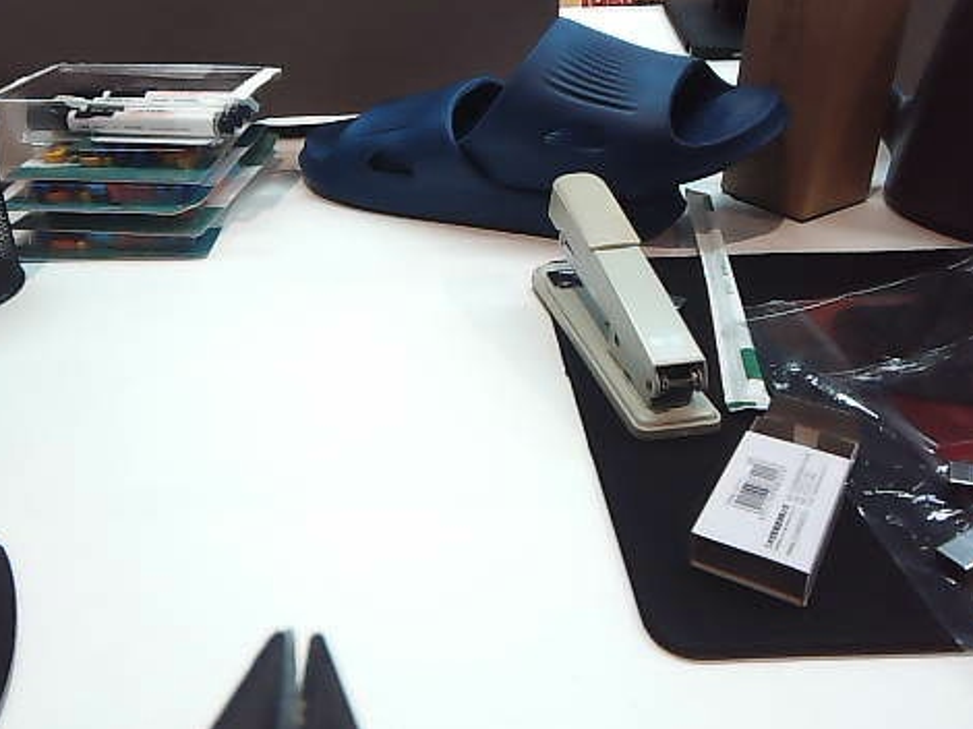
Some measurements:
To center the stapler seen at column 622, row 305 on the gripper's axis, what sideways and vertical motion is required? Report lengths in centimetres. 10.6 cm right, 13.7 cm down
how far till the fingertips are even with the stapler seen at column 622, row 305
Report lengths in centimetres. 28.4 cm
